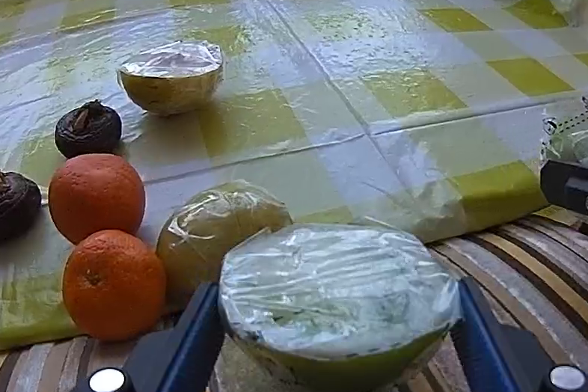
With 12 o'clock as straight ahead, which is closer to the direction of the wrapped half fruit seen at [171, 75] for a viewer at the camera looking where it looks: 3 o'clock or 9 o'clock?
(a) 9 o'clock (b) 3 o'clock
=> a
Which is safer from a crop that removes the top part of the photo, the plastic-wrapped half melon seen at [334, 305] or the wrapped half fruit seen at [171, 75]?
(a) the plastic-wrapped half melon (b) the wrapped half fruit
=> a
If a depth map placed the plastic-wrapped half melon seen at [334, 305] at the distance where the wrapped half fruit seen at [171, 75] really is, would the mapped distance for the plastic-wrapped half melon seen at [334, 305] be too low or too high?
(a) too low (b) too high
=> b
To give the wrapped yellowish fruit seen at [215, 227] more sideways clearance from the plastic-wrapped half melon seen at [334, 305], which way should the wrapped yellowish fruit seen at [215, 227] be slid in the image, right or left?
(a) left (b) right
=> a
In this photo, which way should my eyes move to go from the wrapped yellowish fruit seen at [215, 227] to the plastic-wrapped half melon seen at [334, 305], right or left?
(a) right (b) left
=> a
In a depth visualization where nearer surfaces are drawn brighter, which would appear darker, the wrapped half fruit seen at [171, 75] or the plastic-wrapped half melon seen at [334, 305]?
(a) the wrapped half fruit (b) the plastic-wrapped half melon
=> a
